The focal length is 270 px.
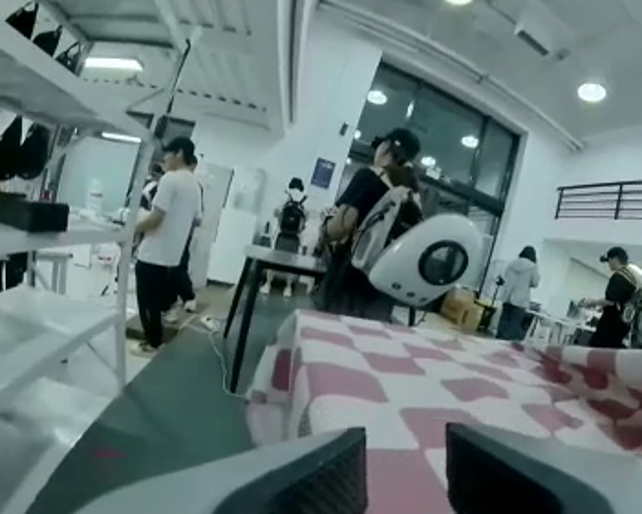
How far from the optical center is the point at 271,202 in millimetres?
4194

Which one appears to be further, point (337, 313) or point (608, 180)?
point (608, 180)

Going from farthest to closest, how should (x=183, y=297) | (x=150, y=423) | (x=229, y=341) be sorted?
(x=183, y=297) > (x=229, y=341) > (x=150, y=423)

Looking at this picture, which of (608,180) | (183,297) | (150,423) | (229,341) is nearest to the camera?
(150,423)

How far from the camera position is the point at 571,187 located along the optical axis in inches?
168.58

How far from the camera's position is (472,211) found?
16.002 ft

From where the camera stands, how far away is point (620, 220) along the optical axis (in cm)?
305.9

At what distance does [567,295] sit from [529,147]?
11.929 ft

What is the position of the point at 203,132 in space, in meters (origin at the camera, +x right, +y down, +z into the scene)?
(-1.788, -1.852, 4.071)

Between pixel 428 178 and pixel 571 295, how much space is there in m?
4.616

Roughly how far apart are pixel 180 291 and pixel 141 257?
2.631ft

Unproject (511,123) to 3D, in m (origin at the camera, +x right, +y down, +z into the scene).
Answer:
(3.678, -2.911, 4.565)

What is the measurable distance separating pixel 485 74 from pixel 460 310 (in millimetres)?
4326

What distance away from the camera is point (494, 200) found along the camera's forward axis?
15.969ft

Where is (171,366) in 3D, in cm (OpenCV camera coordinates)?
(-92.8, 62.2, 156.0)

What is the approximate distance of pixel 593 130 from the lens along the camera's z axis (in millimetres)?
3953

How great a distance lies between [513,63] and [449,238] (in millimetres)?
5429

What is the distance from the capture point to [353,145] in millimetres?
4518

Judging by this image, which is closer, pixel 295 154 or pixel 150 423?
pixel 150 423

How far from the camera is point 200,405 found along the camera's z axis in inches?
49.11

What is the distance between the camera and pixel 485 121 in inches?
187.41

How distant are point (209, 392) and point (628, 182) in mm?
6575
